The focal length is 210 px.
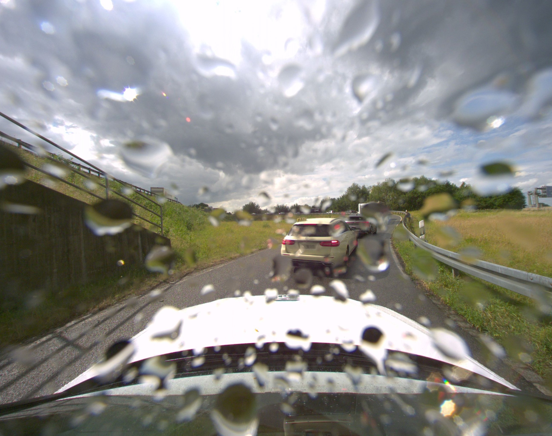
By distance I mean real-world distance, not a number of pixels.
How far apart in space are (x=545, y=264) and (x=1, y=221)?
12.7m

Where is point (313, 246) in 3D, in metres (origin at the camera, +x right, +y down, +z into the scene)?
(0.88, 0.77, 5.42)

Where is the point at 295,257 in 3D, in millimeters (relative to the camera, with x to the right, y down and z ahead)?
(420, 1084, 5588)

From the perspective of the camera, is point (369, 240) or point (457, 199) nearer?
point (369, 240)

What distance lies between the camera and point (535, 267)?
17.7ft

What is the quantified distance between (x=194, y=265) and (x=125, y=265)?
199 centimetres

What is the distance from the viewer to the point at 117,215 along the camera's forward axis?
6.32 m

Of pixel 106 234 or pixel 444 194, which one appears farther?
pixel 444 194

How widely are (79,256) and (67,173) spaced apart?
1023 centimetres

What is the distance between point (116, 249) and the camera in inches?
243

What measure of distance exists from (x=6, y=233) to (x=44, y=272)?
3.43 ft

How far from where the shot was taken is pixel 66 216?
5084 mm

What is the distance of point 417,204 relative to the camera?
6297 centimetres

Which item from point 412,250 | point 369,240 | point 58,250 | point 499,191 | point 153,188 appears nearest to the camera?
point 58,250

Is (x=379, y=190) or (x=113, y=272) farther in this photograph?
(x=379, y=190)

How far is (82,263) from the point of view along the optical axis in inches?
209

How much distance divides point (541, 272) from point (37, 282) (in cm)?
1136

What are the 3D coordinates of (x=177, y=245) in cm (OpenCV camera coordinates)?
(-441, 121, 888)

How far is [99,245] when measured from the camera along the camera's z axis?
5745 millimetres

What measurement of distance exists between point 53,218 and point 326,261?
6.62 m

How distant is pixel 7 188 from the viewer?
13.7 ft

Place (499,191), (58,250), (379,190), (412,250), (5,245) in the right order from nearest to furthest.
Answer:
(5,245)
(58,250)
(412,250)
(499,191)
(379,190)

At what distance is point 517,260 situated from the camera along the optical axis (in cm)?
612
